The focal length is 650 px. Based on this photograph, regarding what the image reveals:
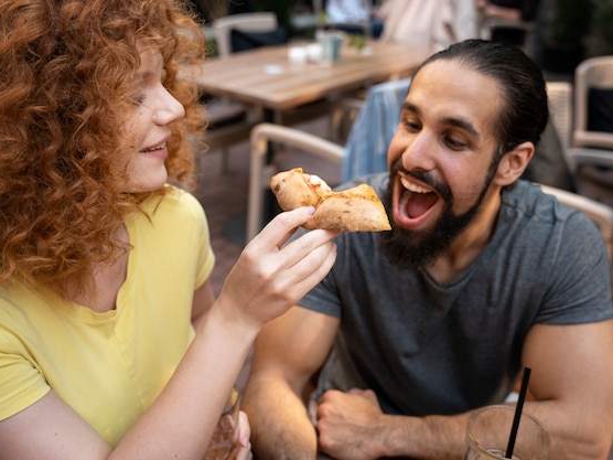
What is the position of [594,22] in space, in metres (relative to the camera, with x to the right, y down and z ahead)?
(4.26, -3.07, 9.69)

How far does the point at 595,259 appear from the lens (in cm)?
176

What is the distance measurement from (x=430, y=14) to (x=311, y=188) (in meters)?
4.83

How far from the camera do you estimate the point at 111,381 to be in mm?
1449

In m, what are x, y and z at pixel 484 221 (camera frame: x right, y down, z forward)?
(0.50, -0.02, 1.84)

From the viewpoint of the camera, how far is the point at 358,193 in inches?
52.8

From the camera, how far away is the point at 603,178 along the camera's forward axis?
4.21m

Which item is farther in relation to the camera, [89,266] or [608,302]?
[608,302]

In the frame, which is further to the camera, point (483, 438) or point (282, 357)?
point (282, 357)

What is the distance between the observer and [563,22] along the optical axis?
978 centimetres

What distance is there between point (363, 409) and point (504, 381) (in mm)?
510

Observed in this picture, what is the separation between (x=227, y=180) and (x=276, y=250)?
511 centimetres

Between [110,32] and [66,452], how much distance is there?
81cm

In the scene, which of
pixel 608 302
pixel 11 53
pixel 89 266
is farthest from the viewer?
pixel 608 302

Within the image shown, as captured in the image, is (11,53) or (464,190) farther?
(464,190)

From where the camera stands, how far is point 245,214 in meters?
5.46

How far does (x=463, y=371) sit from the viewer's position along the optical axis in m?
1.87

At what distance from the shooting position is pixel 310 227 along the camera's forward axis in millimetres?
1291

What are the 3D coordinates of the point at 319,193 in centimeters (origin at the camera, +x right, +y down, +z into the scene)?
(3, -8, 137)

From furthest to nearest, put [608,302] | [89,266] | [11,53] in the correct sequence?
1. [608,302]
2. [89,266]
3. [11,53]

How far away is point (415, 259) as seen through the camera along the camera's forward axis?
176 cm

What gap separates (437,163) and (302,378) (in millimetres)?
706

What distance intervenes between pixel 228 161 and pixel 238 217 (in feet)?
4.72
